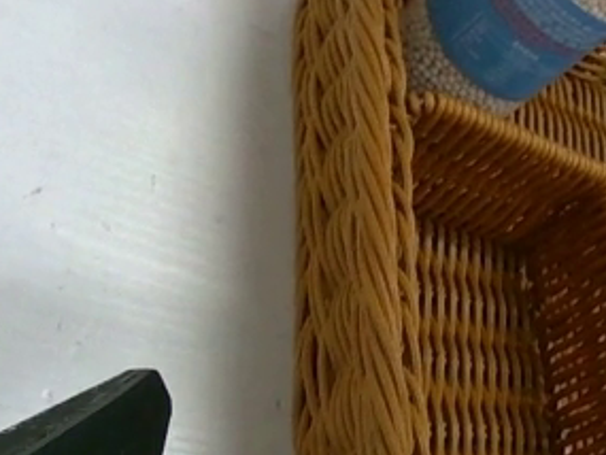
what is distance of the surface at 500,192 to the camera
0.293 metres

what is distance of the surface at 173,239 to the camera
0.263 metres

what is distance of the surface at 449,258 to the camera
0.305 metres

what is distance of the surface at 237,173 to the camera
0.287 metres

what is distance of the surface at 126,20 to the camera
0.296 metres

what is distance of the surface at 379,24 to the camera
0.261 metres

